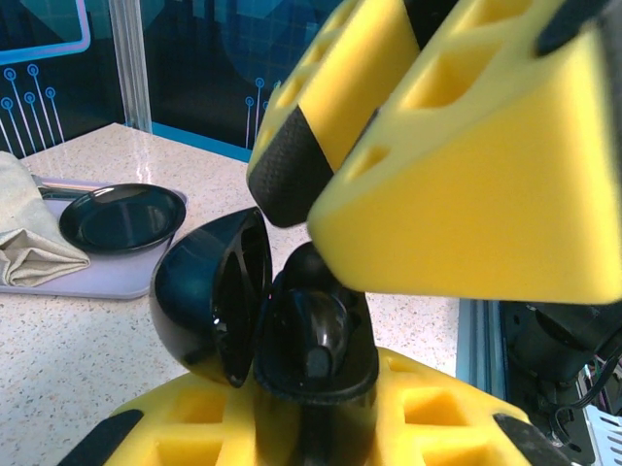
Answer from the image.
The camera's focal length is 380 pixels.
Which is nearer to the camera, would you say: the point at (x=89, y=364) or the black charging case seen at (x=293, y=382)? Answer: the black charging case seen at (x=293, y=382)
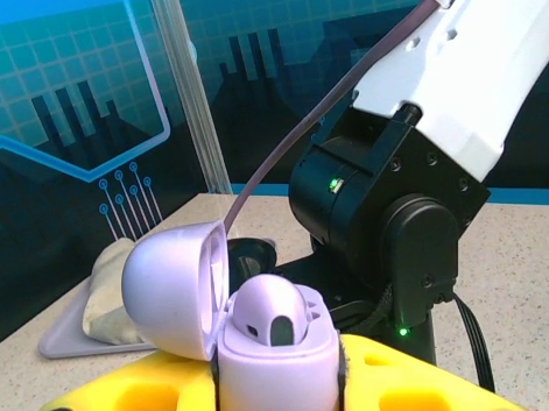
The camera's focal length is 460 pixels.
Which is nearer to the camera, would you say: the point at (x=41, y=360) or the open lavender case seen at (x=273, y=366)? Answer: the open lavender case seen at (x=273, y=366)
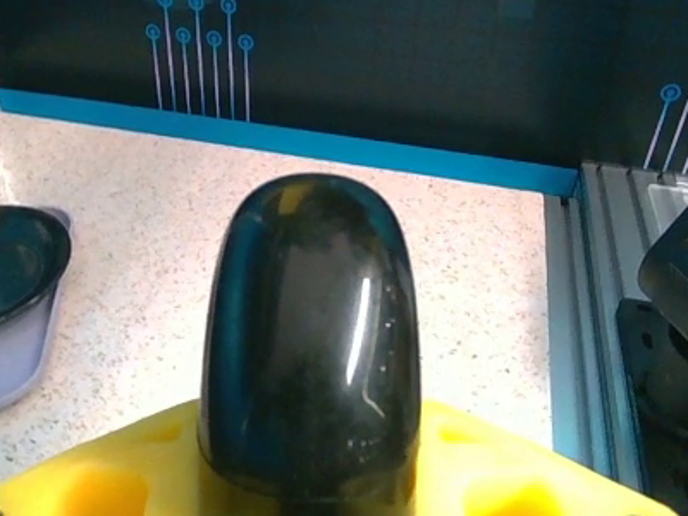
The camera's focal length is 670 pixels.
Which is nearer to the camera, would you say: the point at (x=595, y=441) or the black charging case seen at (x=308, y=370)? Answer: the black charging case seen at (x=308, y=370)
